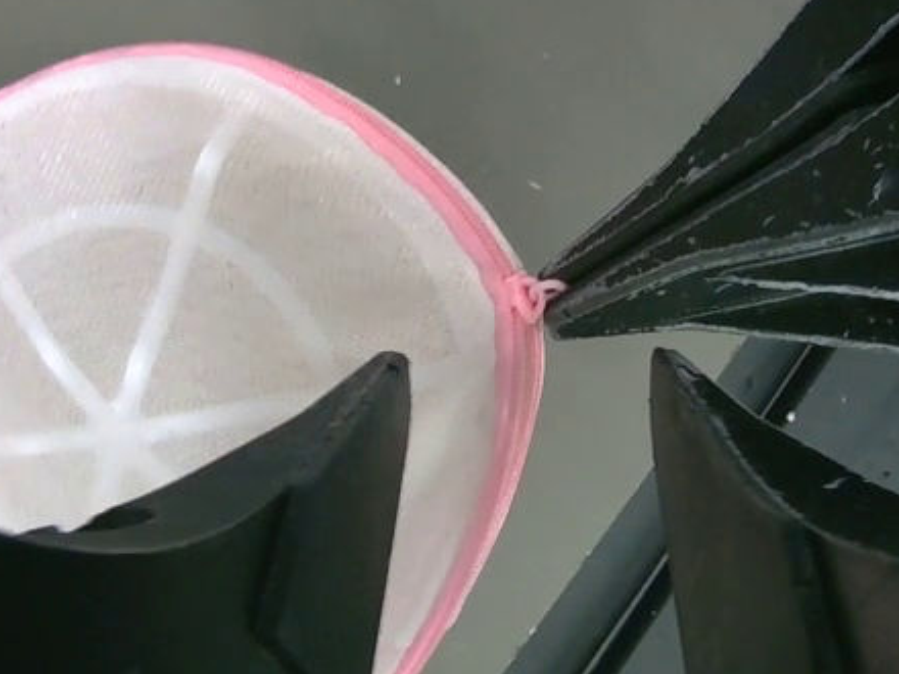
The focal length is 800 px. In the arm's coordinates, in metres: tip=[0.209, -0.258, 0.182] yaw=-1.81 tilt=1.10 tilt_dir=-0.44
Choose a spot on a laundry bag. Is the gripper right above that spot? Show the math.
Laundry bag: pixel (164, 242)
Where the gripper would land: (514, 373)
Gap right in the picture ≈ -0.066 m
Gap up in the picture ≈ 0.026 m
Picture right, in the arm's axes = (cos(yaw), sin(yaw)) = (cos(-1.81), sin(-1.81)) = (-0.237, -0.972)
Picture up, in the arm's axes = (-sin(yaw), cos(yaw)) = (0.972, -0.237)
Move = gap right × picture right + gap up × picture up = -0.066 × (-0.237, -0.972) + 0.026 × (0.972, -0.237) = (0.041, 0.058) m
New position = tip + move = (0.209, -0.258) + (0.041, 0.058) = (0.250, -0.200) m
Distance to move = √(0.041² + 0.058²) = 0.071 m
Lined up (within 0.02 m)? 0.071 ≥ 0.02, so no
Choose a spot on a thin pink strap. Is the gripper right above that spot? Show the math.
Thin pink strap: pixel (532, 293)
Where the gripper would land: (514, 373)
Gap right in the picture ≈ 0.003 m
Gap up in the picture ≈ 0.015 m
Picture right, in the arm's axes = (cos(yaw), sin(yaw)) = (cos(-1.81), sin(-1.81)) = (-0.237, -0.972)
Picture up, in the arm's axes = (-sin(yaw), cos(yaw)) = (0.972, -0.237)
Move = gap right × picture right + gap up × picture up = 0.003 × (-0.237, -0.972) + 0.015 × (0.972, -0.237) = (0.014, -0.006) m
New position = tip + move = (0.209, -0.258) + (0.014, -0.006) = (0.223, -0.264) m
Distance to move = √(0.014² + (-0.006)²) = 0.015 m
Lined up (within 0.02 m)? 0.015 < 0.02, so yes
